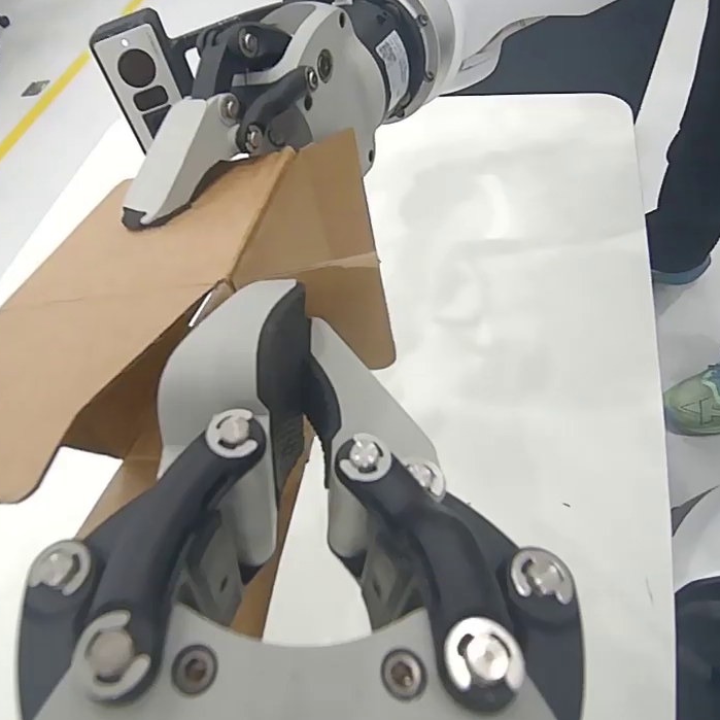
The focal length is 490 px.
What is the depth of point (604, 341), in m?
0.328
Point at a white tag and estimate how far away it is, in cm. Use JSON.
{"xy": [389, 50], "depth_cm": 21.1}
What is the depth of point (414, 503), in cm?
7.7
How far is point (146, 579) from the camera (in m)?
0.066
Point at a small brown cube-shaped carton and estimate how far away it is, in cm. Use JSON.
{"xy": [69, 361], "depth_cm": 11.5}
